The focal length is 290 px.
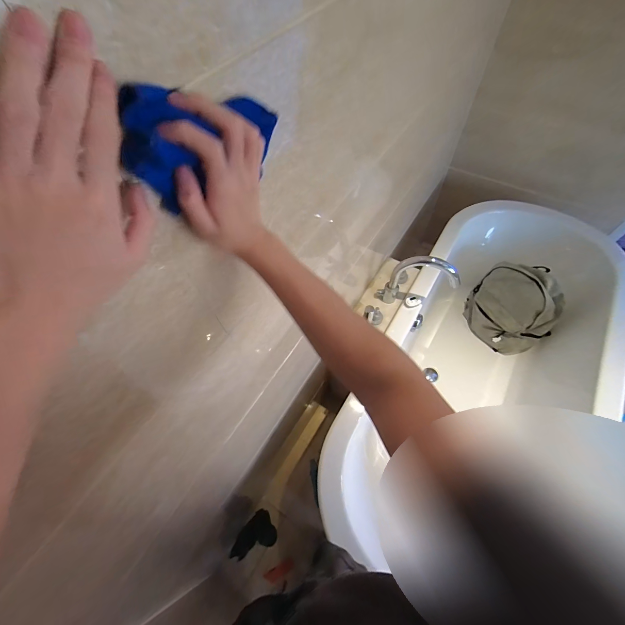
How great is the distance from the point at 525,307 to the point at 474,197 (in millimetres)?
619

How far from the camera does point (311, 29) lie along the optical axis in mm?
322

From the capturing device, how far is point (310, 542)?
3.878 feet

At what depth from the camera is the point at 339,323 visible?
0.337 m

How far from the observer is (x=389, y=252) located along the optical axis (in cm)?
120.0

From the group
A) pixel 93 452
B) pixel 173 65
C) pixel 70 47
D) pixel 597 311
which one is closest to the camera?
pixel 70 47

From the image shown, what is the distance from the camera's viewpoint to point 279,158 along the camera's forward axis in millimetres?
373

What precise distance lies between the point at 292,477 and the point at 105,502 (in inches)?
41.17

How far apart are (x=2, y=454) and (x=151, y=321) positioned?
6.42 inches

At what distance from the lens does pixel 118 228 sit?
201 millimetres

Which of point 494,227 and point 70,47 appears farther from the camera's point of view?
point 494,227

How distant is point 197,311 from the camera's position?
0.374 m

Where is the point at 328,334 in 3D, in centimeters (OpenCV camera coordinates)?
(1.9, 2.6, 34.1)

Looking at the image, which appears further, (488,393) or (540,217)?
(488,393)

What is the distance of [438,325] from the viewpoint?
1.412 m

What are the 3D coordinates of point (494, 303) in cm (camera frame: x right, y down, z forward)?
(79.3, -3.9, 127.3)

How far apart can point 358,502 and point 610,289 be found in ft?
3.681

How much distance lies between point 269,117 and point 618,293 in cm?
131.5

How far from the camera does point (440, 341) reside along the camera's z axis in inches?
55.10

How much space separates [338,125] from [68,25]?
375 millimetres

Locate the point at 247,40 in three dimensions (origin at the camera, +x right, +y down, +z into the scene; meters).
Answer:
(-0.059, -0.246, 0.265)

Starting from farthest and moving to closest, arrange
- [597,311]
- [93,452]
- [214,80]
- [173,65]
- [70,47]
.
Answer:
[597,311]
[93,452]
[214,80]
[173,65]
[70,47]

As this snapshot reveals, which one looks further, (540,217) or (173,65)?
(540,217)
